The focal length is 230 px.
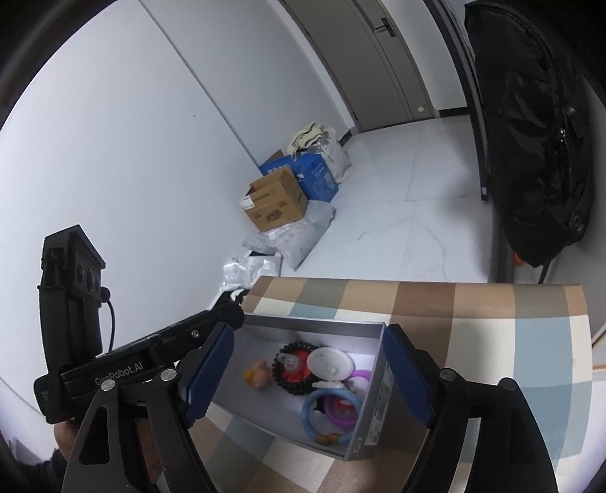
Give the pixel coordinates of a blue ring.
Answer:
(306, 412)

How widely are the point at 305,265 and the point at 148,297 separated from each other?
715 millimetres

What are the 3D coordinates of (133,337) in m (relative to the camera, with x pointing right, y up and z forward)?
(-0.732, -0.307, 0.731)

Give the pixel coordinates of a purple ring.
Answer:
[361, 373]

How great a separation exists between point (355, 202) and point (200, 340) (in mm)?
1202

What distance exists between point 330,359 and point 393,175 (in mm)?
1293

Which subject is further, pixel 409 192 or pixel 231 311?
pixel 409 192

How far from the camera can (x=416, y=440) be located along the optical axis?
12.4cm

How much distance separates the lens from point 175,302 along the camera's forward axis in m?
0.907

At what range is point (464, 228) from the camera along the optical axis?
0.741 metres

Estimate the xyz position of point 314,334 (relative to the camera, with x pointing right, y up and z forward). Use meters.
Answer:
(0.005, -0.063, 0.203)

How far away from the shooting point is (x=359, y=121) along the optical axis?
2.065 m

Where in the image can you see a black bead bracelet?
(280, 373)

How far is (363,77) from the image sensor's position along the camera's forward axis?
164.9 centimetres

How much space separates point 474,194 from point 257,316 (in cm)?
104.6

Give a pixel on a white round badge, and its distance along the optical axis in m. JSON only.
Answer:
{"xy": [330, 364], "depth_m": 0.192}

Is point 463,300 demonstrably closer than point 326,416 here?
No

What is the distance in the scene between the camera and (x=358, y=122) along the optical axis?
81.44 inches

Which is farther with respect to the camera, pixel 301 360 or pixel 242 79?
pixel 242 79

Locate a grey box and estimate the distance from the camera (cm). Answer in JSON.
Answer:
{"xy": [375, 409], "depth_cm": 13.0}

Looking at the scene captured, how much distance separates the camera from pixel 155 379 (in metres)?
0.061

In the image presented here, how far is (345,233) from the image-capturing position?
1.070 meters
